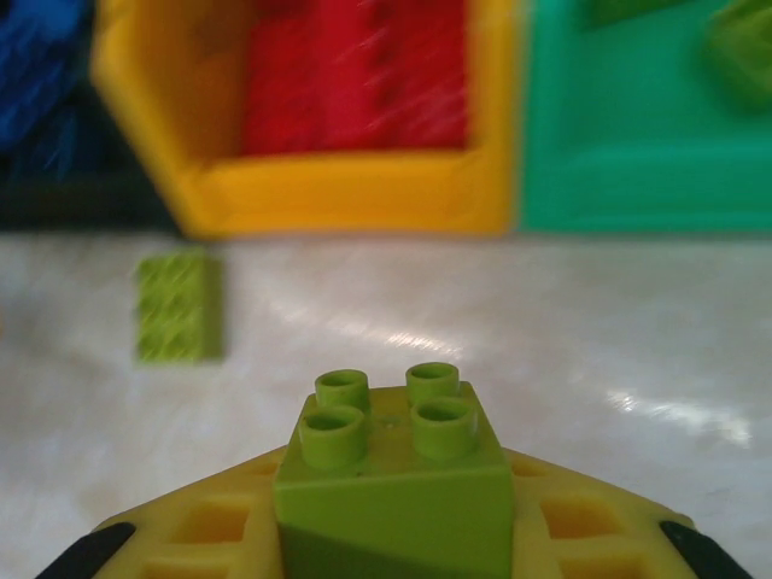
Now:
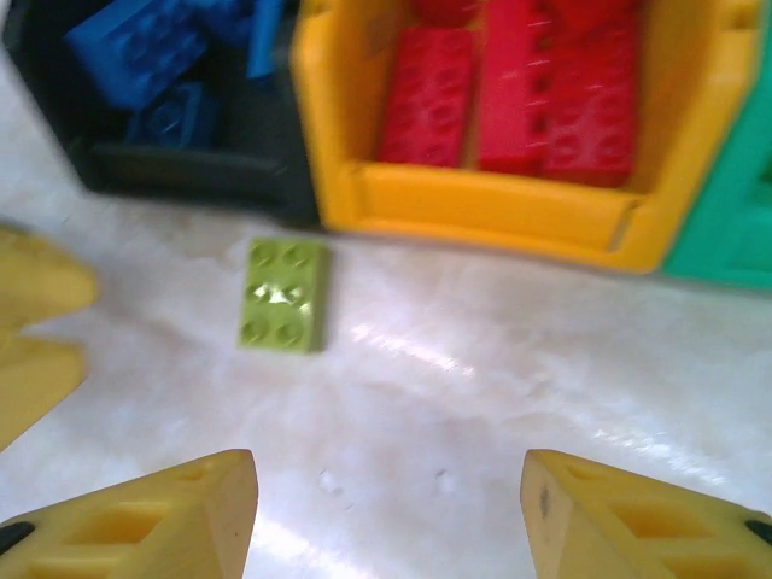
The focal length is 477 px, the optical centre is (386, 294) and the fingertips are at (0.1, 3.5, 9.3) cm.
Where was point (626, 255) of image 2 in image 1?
[477, 216]
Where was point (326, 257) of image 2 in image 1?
[213, 266]
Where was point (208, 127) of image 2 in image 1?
[94, 154]
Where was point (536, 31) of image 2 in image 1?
[365, 10]
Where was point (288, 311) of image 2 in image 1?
[177, 323]
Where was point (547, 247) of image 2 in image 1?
[401, 221]
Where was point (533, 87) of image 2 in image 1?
[370, 65]
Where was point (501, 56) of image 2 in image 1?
[331, 40]
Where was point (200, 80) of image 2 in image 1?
[73, 108]
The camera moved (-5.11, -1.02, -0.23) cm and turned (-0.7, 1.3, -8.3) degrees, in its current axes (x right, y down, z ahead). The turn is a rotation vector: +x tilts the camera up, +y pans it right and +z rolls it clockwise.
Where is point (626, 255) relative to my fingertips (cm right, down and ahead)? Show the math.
Match in image 1: (477, 216)
Lens distortion: small
Corrected for the turn = (477, 216) rotated by (0.7, -1.3, 8.3) degrees = (477, 224)
Shift in x = 477 - 626 = -149 px
Pixels from centre = 477 - 386 = 91 px
Depth = (focal length * move right - pixels from centre * move ahead) / shift = (477 * (-5.11) - 91 * (-0.23)) / (-149) = (-2437.47 - (-20.93)) / (-149) = -2416.54 / (-149) = 16.2 cm
Right of the camera ~ 8.3 cm
Down from the camera ~ -1.4 cm
Offset = (right, down, depth) - fingertips = (8.3, -1.4, 16.2) - (0.1, 3.5, 9.3) = (8.2, -4.9, 6.9) cm
Between the fingers? no
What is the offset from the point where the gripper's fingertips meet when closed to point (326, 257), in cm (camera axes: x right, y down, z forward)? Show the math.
Match in image 1: (213, 266)
Lens distortion: small
Corrected for the turn = (213, 266) rotated by (0.7, -1.3, 8.3) degrees = (207, 234)
Shift in x = 207 - 326 = -119 px
Pixels from centre = 207 - 386 = -179 px
Depth = (focal length * move right - pixels from centre * move ahead) / shift = (477 * (-5.11) - (-179) * (-0.23)) / (-119) = (-2437.47 - 41.17) / (-119) = -2478.64 / (-119) = 20.8 cm
Right of the camera = (x - centre x) * depth / focal length = (326 - 386) * 20.8 / 477 = -2.6 cm
Down from the camera = (y - centre y) * depth / focal length = (257 - 294) * 20.8 / 477 = -1.6 cm
Offset = (right, down, depth) - fingertips = (-2.6, -1.6, 20.8) - (0.1, 3.5, 9.3) = (-2.7, -5.1, 11.5) cm
Between the fingers? no
